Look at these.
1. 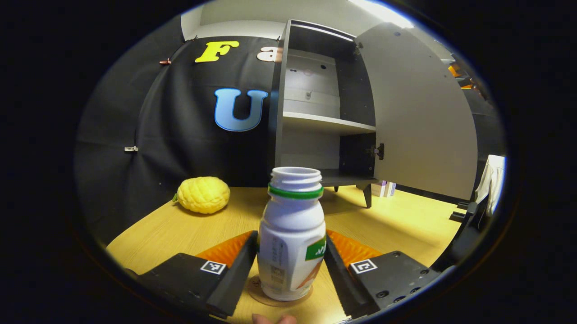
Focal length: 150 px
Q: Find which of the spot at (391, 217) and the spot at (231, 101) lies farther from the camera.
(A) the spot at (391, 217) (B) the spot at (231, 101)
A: (B)
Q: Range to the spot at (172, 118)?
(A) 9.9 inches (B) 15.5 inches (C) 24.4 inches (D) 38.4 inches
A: (C)
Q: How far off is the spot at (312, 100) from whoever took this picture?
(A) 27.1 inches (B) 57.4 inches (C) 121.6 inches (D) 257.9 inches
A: (A)
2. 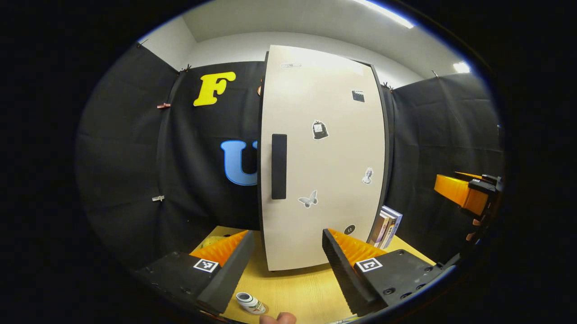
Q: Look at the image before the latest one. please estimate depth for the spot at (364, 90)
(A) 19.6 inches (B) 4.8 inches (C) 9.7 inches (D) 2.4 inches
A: (A)
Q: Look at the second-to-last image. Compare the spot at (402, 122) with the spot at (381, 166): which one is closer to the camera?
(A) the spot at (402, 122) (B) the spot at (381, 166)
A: (A)
